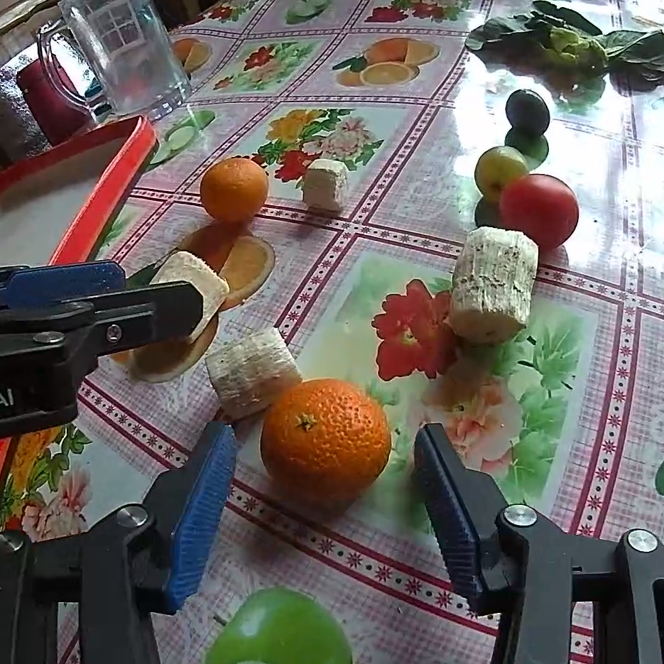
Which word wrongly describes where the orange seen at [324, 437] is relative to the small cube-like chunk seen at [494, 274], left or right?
right
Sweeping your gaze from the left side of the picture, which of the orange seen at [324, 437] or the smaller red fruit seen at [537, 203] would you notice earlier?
the orange
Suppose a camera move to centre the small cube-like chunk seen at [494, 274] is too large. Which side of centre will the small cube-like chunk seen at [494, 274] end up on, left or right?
left
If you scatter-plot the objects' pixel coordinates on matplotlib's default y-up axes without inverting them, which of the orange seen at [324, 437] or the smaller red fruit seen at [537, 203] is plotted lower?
the smaller red fruit
